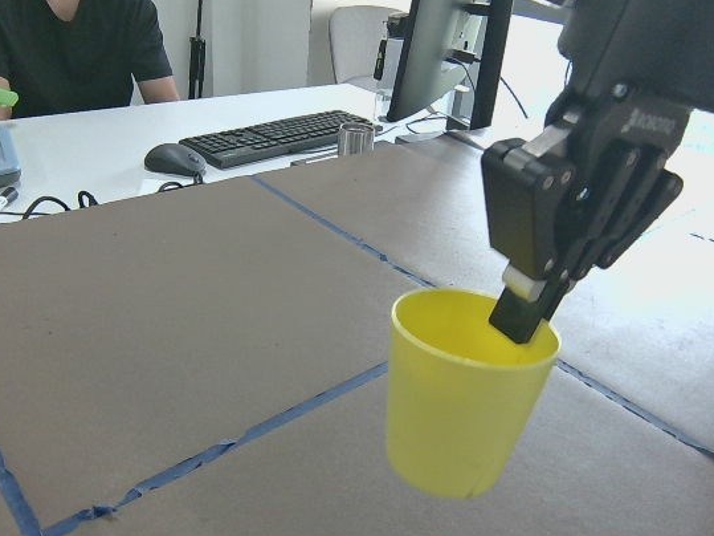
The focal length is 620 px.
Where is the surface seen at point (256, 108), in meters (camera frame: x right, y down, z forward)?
(-0.232, -0.368, 1.431)

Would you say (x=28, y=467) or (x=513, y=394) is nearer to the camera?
(x=513, y=394)

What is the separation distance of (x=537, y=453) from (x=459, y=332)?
154mm

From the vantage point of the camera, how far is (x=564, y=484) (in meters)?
0.402

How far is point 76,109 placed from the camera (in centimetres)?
142.1

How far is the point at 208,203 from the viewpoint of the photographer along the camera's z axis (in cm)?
73.9

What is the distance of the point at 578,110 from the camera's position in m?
0.258

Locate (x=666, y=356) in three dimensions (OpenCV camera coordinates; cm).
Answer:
(27.3, 7.8, 54.6)

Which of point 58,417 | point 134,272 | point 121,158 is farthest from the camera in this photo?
point 121,158

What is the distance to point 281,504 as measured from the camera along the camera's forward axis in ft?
1.200

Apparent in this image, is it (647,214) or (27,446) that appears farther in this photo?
(27,446)

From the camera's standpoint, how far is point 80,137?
115.6cm

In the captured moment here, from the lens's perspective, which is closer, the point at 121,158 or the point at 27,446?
the point at 27,446

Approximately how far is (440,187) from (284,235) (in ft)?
0.896

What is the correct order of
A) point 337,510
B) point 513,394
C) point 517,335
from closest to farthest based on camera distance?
point 513,394 → point 517,335 → point 337,510

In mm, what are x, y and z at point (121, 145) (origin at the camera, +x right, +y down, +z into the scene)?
(-436, -227, 1142)

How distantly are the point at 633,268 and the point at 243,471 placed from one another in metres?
0.507

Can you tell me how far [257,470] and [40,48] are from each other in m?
1.270

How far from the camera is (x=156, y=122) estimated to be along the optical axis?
1280 mm

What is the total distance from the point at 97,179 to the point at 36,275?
47.0 centimetres

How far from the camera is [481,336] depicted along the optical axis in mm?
323

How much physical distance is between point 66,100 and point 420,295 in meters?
1.334

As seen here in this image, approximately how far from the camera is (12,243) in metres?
0.607
